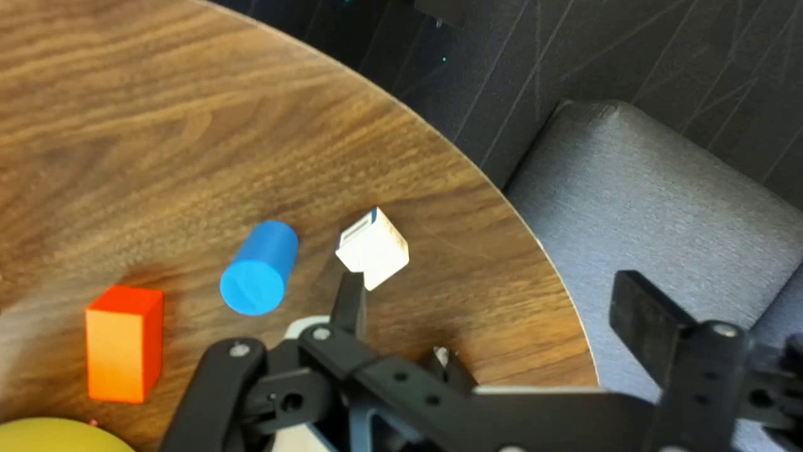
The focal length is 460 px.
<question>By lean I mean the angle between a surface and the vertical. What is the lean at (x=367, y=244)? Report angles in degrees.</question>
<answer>87°</answer>
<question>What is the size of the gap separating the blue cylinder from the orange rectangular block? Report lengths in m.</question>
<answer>0.06 m</answer>
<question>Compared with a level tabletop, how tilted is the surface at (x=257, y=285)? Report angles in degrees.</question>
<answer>1°</answer>
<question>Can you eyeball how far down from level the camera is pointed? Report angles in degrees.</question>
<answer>70°</answer>
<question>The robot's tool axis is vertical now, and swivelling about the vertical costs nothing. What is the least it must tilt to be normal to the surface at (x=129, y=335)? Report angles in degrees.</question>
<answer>2°</answer>
